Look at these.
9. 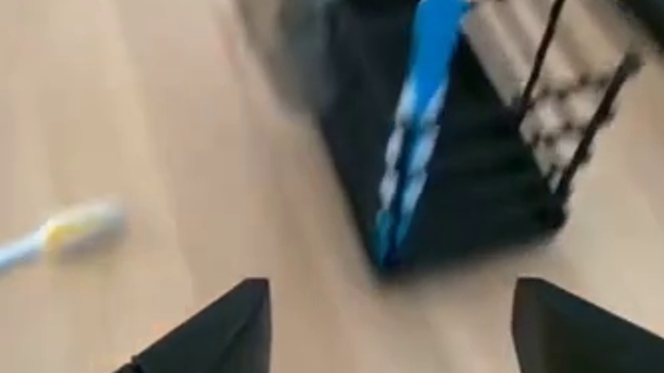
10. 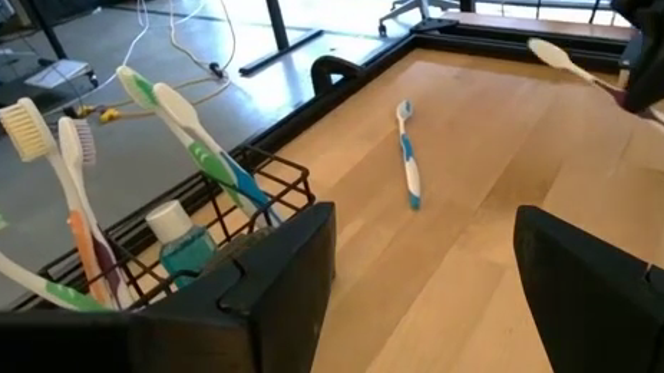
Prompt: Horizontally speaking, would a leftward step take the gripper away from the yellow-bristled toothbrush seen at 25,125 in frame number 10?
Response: no

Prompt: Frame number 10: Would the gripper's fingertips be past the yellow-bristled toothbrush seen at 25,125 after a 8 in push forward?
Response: yes

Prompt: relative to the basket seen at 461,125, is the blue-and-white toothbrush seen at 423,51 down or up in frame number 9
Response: up

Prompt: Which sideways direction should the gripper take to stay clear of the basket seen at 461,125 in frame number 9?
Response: left

